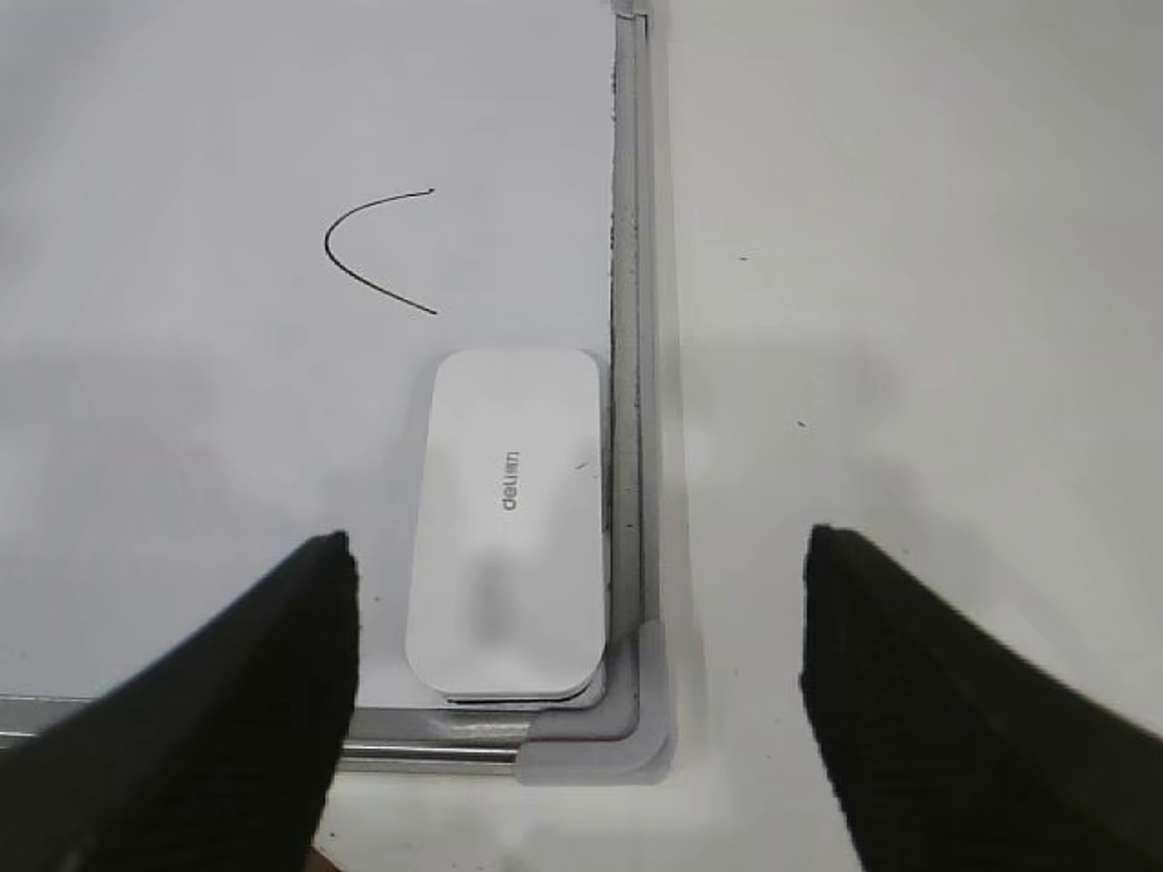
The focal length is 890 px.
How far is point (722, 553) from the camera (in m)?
0.33
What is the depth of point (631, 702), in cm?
28.4
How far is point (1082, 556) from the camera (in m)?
0.33
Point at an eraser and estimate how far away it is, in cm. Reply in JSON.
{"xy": [511, 518], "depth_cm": 29.2}
